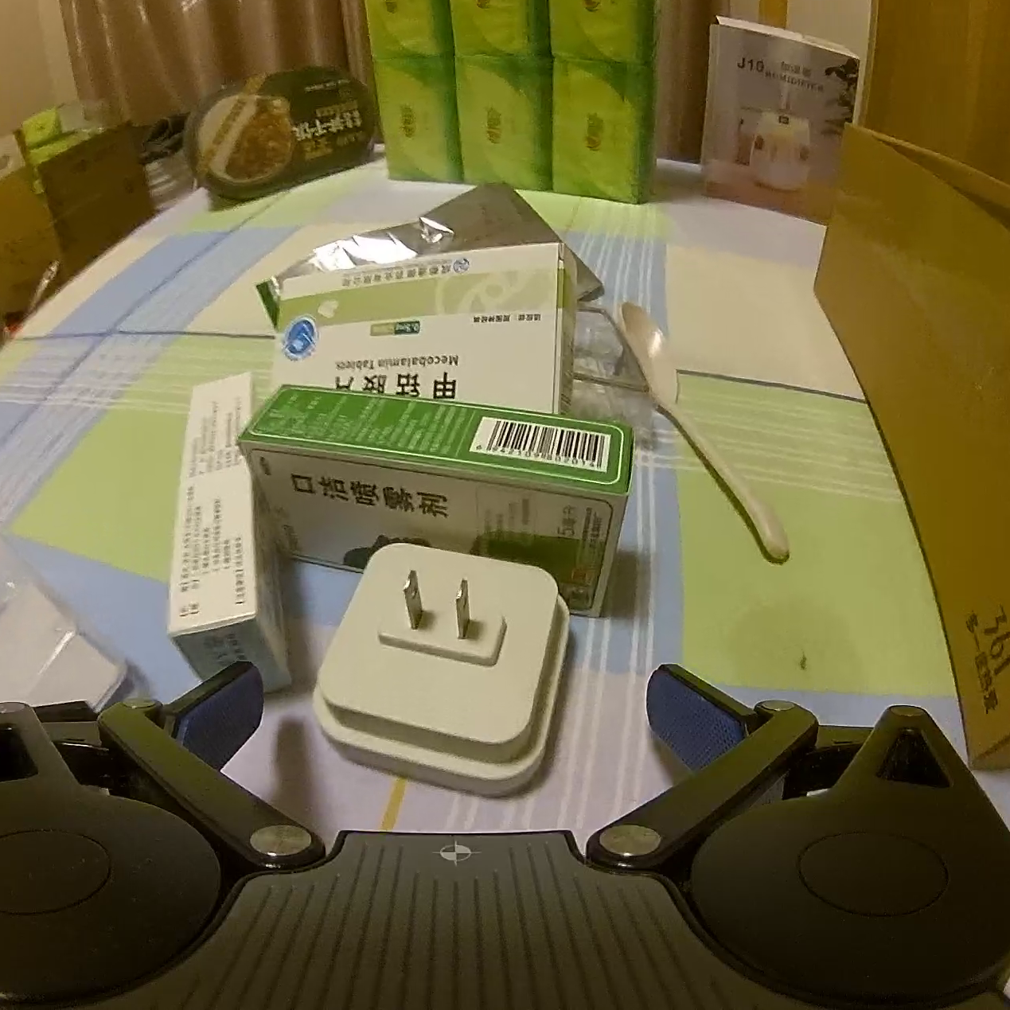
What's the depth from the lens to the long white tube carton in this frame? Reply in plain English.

From where the picture was taken, the long white tube carton is about 6.5 inches away.

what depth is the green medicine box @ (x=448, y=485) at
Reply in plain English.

The camera sees the green medicine box @ (x=448, y=485) at a depth of 6.4 inches.

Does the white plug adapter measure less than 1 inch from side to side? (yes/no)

no

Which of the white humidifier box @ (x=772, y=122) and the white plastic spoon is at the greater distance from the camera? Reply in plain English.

Of the white humidifier box @ (x=772, y=122) and the white plastic spoon, the one with the larger depth is the white humidifier box.

